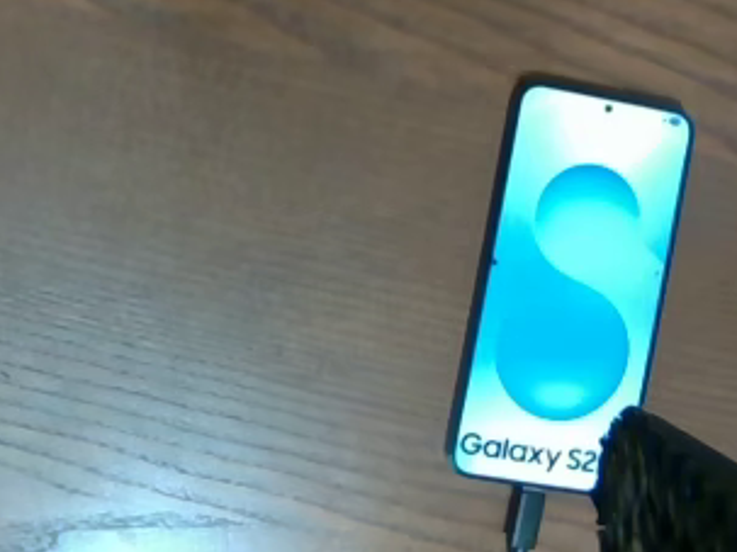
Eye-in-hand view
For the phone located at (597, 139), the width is 7.4 centimeters.
